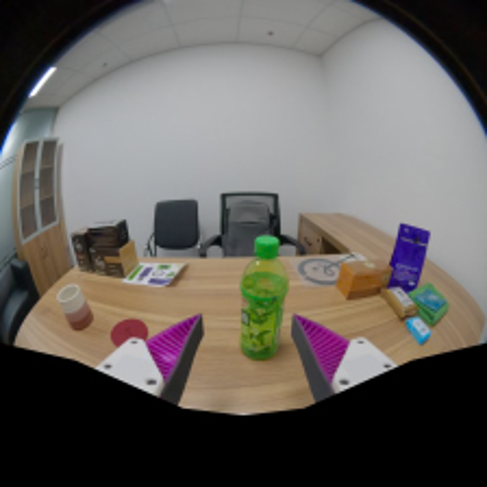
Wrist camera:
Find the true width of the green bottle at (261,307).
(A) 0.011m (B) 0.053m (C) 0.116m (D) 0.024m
(B) 0.053m
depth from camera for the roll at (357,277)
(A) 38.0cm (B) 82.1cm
(A) 38.0cm
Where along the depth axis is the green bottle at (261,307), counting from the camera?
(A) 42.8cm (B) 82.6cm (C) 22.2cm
(C) 22.2cm
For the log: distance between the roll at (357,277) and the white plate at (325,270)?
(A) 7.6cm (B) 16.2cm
(B) 16.2cm
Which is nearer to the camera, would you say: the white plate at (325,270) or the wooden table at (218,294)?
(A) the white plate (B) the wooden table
(B) the wooden table
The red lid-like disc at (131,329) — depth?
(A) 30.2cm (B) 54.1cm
(A) 30.2cm
